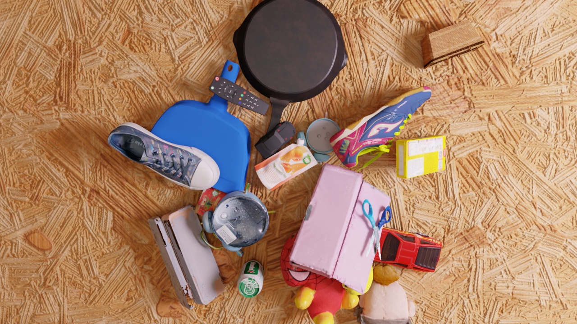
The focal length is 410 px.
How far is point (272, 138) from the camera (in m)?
0.845
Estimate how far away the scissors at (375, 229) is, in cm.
86.1
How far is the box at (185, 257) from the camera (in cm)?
91.3
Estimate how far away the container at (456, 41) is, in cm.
85.2
